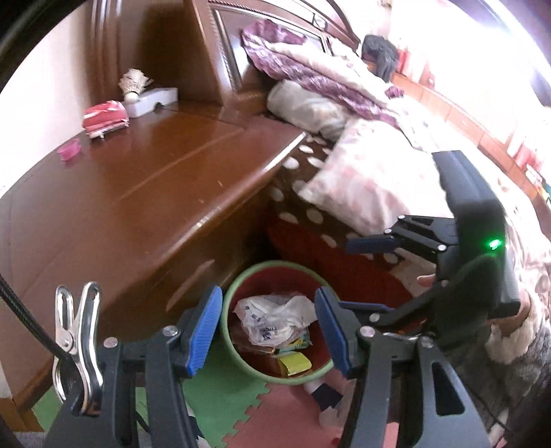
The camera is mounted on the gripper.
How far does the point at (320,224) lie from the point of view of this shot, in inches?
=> Around 13.6 inches
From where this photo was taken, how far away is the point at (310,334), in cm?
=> Around 41.8 centimetres
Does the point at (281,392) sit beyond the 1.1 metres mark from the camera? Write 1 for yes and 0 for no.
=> 0
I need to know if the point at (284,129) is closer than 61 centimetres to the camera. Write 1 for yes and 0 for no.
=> 1
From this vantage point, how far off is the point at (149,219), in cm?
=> Around 14.0 centimetres
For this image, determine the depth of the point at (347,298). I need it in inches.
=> Around 16.7 inches
